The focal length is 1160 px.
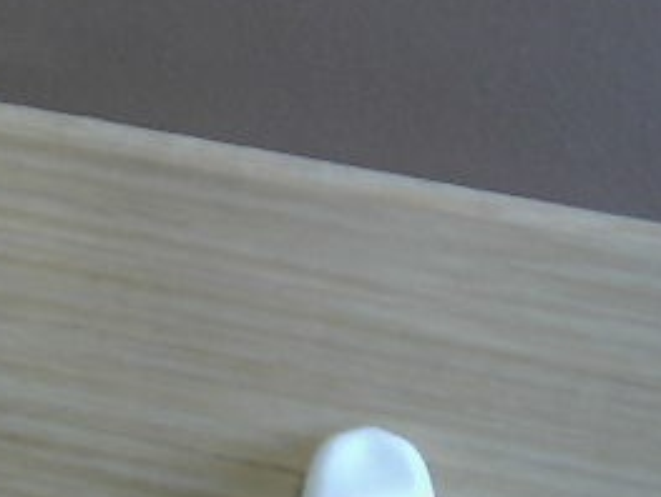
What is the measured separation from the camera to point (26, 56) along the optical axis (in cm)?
17.0

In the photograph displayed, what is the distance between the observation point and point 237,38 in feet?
0.554

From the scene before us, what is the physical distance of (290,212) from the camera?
0.154 meters

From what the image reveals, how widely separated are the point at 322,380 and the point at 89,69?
0.058 m

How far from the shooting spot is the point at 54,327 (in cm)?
15.5

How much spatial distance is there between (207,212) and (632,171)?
2.42 inches

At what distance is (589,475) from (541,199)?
0.039m

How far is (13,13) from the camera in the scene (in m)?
0.169

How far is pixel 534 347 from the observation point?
0.155 meters

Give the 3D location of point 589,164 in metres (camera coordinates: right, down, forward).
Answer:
(0.037, -0.012, 0.169)

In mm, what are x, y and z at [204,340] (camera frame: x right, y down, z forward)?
(-17, 12, 155)

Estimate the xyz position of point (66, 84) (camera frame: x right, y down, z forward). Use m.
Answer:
(-0.039, -0.024, 0.170)

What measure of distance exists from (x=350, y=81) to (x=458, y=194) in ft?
0.085

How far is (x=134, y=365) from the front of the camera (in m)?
0.156

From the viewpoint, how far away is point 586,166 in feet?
0.555

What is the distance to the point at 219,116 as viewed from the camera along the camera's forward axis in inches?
6.68

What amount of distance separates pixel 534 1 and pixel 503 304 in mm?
45

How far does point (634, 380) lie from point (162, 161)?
0.068 m
